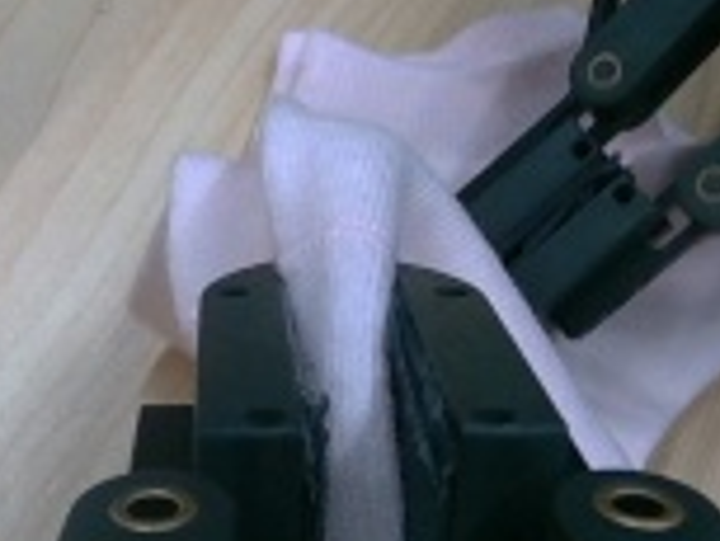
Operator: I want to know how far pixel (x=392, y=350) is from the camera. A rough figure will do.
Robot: 0.10 m.
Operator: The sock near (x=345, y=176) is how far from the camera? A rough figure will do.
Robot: 0.11 m.
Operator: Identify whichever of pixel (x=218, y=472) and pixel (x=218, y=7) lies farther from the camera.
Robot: Pixel (x=218, y=7).
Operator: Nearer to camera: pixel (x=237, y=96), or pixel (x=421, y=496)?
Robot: Pixel (x=421, y=496).
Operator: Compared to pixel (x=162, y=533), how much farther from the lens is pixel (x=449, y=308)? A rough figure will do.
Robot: 0.03 m.
